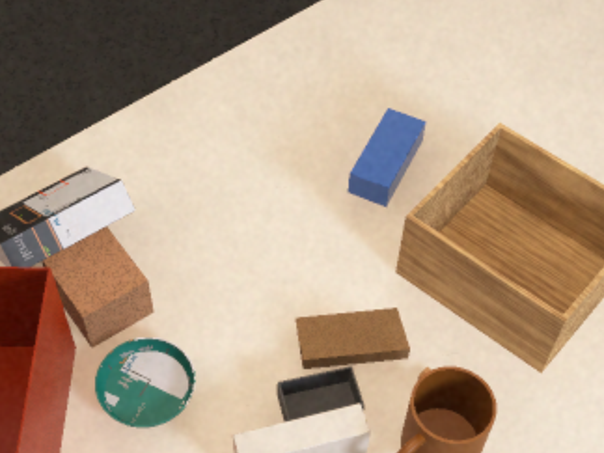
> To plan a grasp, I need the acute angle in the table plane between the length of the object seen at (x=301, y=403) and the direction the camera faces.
about 74 deg
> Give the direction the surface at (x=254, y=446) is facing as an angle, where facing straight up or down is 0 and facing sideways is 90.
about 0 deg
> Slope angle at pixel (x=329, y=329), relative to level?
about 18 deg
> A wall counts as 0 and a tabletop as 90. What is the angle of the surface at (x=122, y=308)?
about 1 deg
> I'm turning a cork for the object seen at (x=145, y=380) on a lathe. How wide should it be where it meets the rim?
about 4 inches
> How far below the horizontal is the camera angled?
about 54 deg
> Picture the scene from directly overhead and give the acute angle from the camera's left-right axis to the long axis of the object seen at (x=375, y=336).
about 8 deg
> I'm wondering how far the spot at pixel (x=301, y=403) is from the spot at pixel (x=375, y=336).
about 4 inches
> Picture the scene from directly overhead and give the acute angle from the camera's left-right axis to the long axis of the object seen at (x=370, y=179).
about 65 deg
